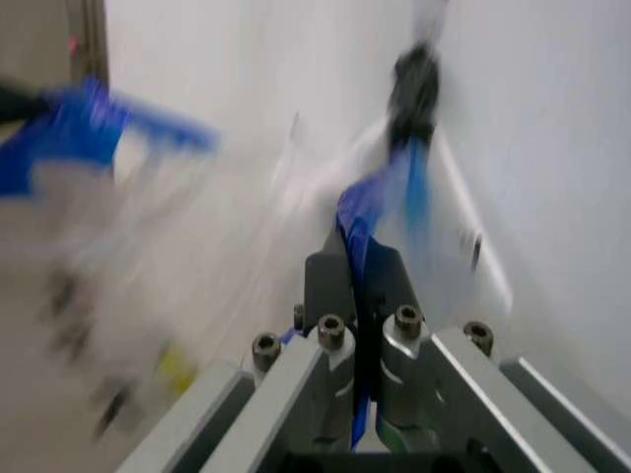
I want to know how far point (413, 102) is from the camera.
40.5 cm

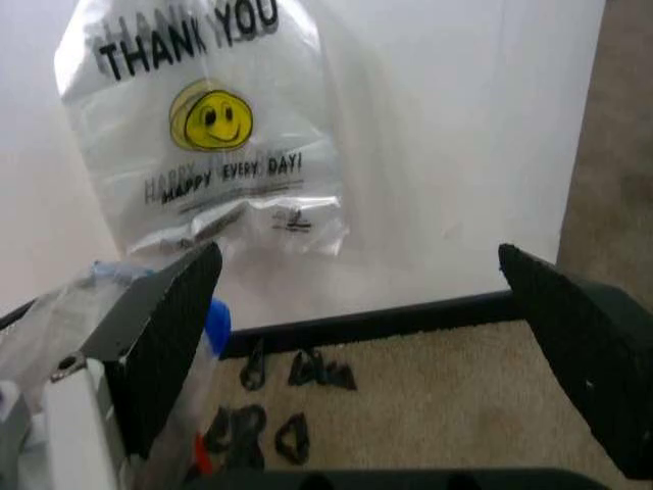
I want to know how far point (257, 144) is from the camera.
44.7 cm

